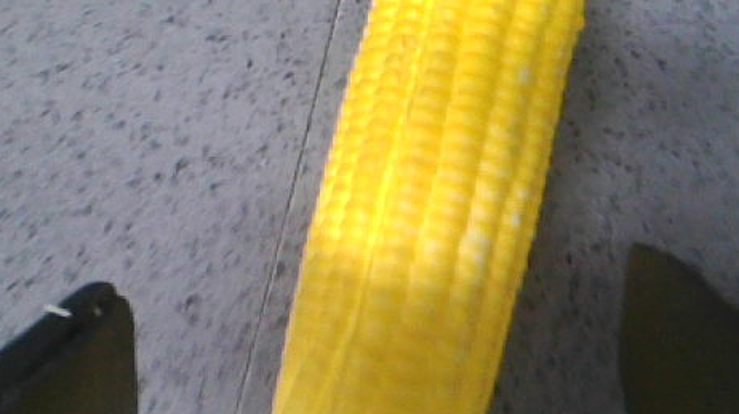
Tell me the along-axis distance from the gripper's tips to the corn.

Measured along the approach axis, the fingertips are short of the corn by 48 mm.

